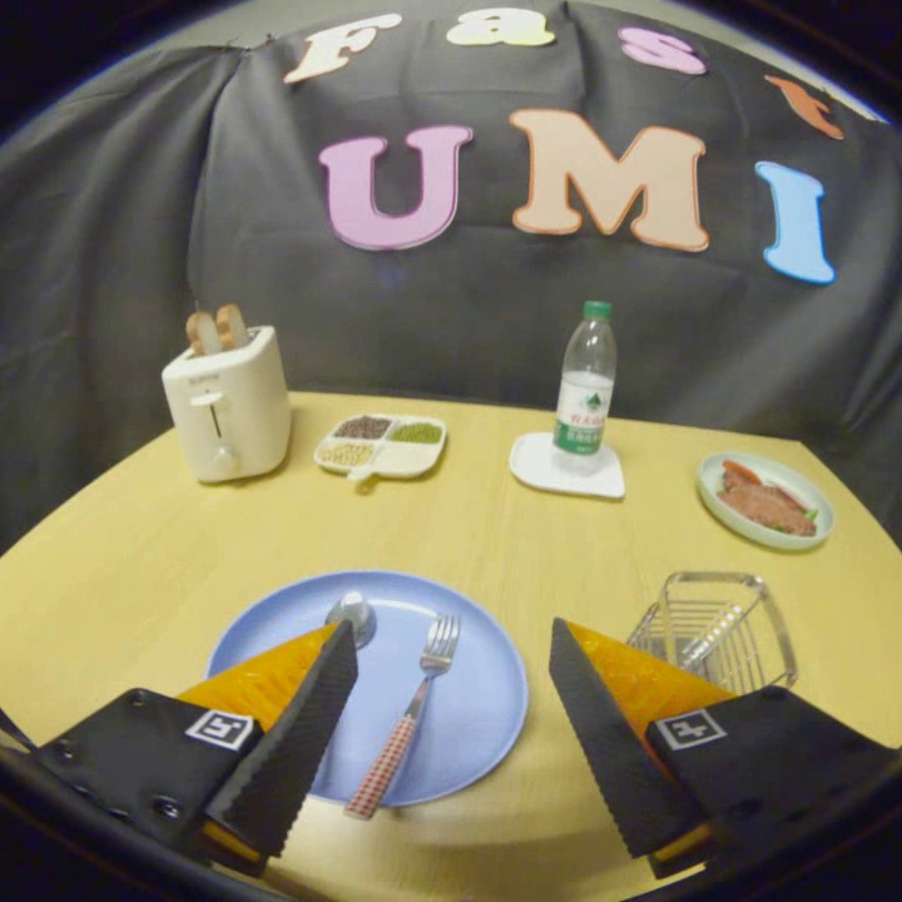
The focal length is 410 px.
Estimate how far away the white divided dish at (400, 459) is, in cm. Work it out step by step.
True size ≈ 16.7 cm
Edges: (317, 446), (444, 446)
Size in the image = 444 - 317 = 127 px
Distance from the camera = focal length · true size / size in the image = 410 · 16.7 / 127 = 53.9 cm
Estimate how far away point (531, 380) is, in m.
0.702
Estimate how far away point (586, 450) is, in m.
0.466
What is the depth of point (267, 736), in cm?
6.3
